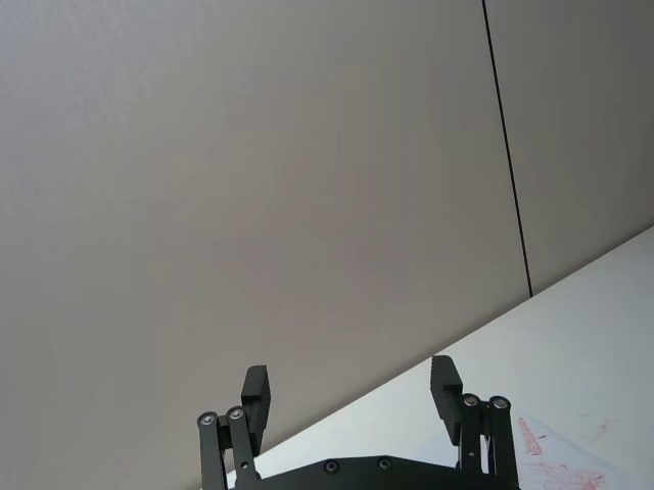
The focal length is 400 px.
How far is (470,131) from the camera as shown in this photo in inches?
18.92

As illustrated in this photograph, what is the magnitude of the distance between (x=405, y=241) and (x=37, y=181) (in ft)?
1.150

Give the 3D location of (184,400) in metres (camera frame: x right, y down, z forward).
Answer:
(-0.133, 0.145, 0.376)

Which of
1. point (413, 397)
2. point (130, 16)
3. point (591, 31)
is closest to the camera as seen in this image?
point (130, 16)

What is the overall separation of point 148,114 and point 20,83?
8.5 centimetres

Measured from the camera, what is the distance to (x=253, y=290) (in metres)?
0.390

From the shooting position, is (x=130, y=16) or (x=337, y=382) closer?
(x=130, y=16)

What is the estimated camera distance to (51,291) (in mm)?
314

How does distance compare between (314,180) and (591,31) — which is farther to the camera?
(591,31)

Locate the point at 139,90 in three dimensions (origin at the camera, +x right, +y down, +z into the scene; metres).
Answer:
(-0.149, -0.125, 0.318)

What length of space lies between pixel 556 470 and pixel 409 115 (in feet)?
1.142

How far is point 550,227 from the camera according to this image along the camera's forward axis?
1.896ft

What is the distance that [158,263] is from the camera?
1.138 feet

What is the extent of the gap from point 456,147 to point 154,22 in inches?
13.22

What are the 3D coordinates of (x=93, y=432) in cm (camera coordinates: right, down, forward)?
(-20.1, 16.1, 34.5)

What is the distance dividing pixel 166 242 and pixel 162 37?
0.167 meters

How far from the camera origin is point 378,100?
417mm

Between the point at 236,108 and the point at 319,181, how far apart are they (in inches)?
4.07

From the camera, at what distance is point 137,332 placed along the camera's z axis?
0.348 meters

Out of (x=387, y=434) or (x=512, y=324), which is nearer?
(x=387, y=434)

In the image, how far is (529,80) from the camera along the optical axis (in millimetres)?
513

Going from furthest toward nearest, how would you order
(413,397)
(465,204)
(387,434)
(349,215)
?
(465,204), (349,215), (413,397), (387,434)

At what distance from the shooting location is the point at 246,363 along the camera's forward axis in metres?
0.398
